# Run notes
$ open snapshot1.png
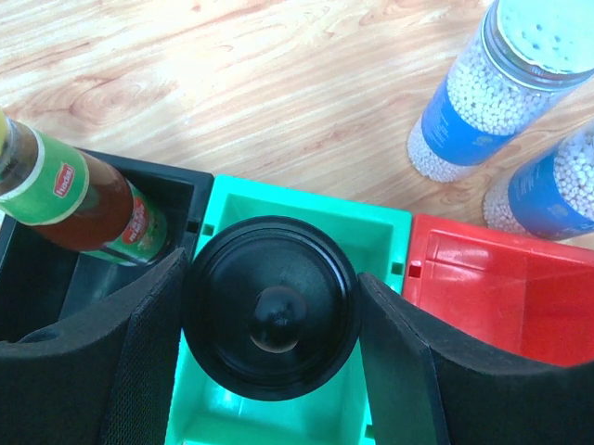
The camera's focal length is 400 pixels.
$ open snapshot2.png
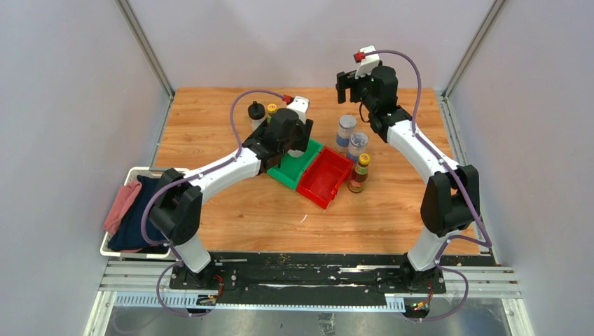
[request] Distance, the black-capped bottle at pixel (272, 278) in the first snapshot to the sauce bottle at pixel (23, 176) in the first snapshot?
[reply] Roughly 10.8 cm.
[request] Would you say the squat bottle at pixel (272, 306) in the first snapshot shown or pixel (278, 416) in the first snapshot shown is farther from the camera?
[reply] Pixel (278, 416) in the first snapshot shown.
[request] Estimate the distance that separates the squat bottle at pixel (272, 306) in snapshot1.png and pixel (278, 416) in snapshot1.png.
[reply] Roughly 19.8 cm.
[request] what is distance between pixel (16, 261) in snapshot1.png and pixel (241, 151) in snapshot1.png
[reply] Roughly 17.7 cm.
